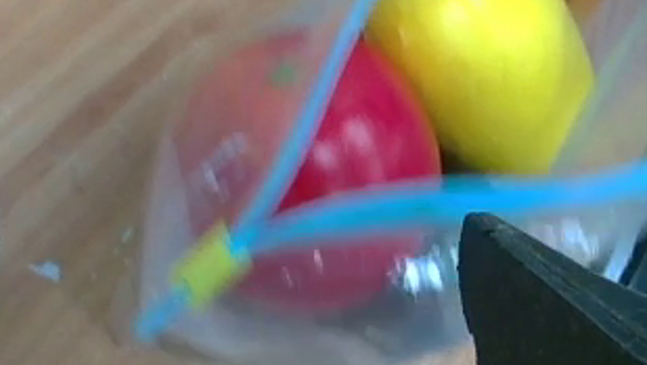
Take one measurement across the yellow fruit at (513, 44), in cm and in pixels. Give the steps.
Physical span ≈ 5.1 cm
Opposite edges: (426, 104), (568, 8)
Apparent span = sqrt((568 - 426)^2 + (104 - 8)^2) = 171 px
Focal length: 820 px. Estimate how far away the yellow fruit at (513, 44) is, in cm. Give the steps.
Distance from the camera = focal length * physical span / apparent span = 820 * 5.1 / 171 = 24.5 cm
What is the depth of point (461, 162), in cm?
26.4
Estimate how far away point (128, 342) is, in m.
0.370
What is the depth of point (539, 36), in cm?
23.7
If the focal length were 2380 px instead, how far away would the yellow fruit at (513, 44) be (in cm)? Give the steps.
Distance from the camera = focal length * physical span / apparent span = 2380 * 5.1 / 171 = 71.0 cm
